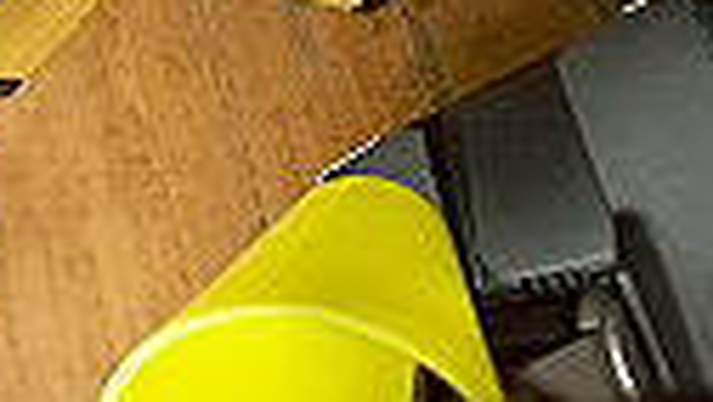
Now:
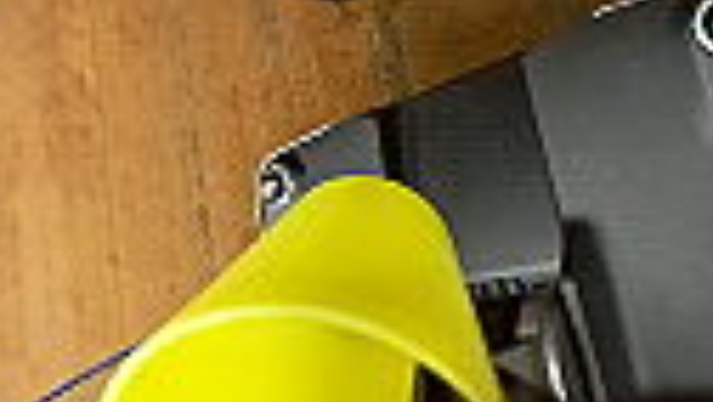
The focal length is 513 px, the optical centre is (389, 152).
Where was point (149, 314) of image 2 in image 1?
hidden
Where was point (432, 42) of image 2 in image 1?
[465, 43]
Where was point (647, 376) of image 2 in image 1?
[711, 360]
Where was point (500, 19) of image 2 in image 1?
[529, 14]
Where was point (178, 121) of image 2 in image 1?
[229, 142]
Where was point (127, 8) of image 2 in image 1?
[168, 40]
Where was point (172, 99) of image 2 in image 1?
[221, 120]
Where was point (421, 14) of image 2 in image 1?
[450, 16]
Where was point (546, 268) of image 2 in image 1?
[601, 261]
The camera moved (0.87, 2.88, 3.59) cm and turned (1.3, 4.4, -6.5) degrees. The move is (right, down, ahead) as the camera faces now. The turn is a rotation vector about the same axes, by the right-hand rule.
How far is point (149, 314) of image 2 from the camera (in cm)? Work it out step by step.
Match in image 1: hidden, so can't triangulate
Depth ≈ 138.8 cm
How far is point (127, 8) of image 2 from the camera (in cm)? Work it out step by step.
Match in image 1: (168, 40)
Lens distortion: small
Corrected for the turn = (168, 40) rotated by (-1.3, -4.4, 6.5) degrees = (135, 21)
Shift in y = 21 − 8 = 13 px
Pixels from centre = 21 − 152 = -131 px
Depth = (focal length × move down − pixels from centre × move ahead) ÷ shift = (513 × 2.88 − (-131) × 3.59) ÷ 13 = (1477.44 − (-470.29)) ÷ 13 = 1947.73 ÷ 13 = 149.8 cm
